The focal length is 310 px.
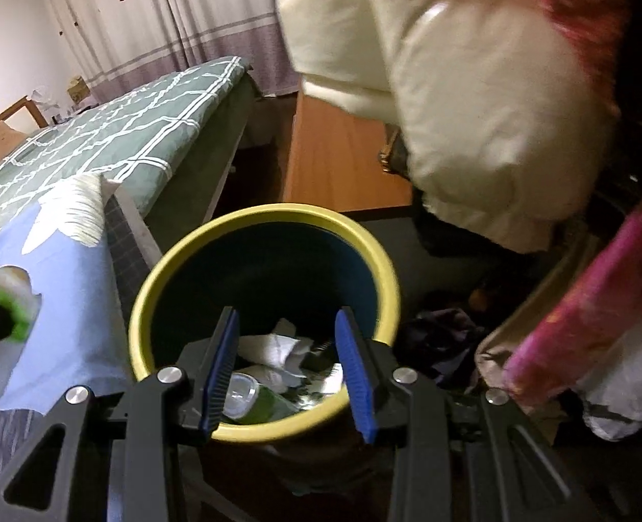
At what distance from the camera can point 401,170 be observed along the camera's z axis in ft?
1.700

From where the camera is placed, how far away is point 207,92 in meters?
1.188

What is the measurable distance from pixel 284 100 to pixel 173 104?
5.090 feet

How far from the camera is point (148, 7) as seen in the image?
1.774 metres

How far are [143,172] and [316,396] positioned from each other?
75.1 cm

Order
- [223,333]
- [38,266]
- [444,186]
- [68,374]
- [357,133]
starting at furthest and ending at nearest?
[357,133], [38,266], [68,374], [444,186], [223,333]

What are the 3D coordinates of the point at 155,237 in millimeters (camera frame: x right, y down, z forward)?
(-461, -62, 791)

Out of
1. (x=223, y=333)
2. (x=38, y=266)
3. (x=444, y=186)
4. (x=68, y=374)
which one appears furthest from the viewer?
(x=38, y=266)

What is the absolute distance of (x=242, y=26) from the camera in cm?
203.5

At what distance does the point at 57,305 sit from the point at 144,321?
87mm

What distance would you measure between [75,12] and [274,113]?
2441 millimetres

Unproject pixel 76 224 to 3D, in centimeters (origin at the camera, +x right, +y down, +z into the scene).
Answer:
(-28.2, -3.8, 28.2)

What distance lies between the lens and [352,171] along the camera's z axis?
0.570 meters

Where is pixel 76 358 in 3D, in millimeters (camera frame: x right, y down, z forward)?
(-178, 77, 173)

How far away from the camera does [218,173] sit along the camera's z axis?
126.1 cm

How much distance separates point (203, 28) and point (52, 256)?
9.032 feet

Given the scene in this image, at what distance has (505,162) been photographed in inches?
3.92

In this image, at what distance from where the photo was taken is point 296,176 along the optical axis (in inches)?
23.14

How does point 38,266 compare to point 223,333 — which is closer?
point 223,333

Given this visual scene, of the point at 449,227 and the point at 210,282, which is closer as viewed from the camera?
the point at 449,227

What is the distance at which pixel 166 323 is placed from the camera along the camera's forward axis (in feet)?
0.924

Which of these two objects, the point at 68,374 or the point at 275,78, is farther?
the point at 275,78

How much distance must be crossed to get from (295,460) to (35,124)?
3302 mm
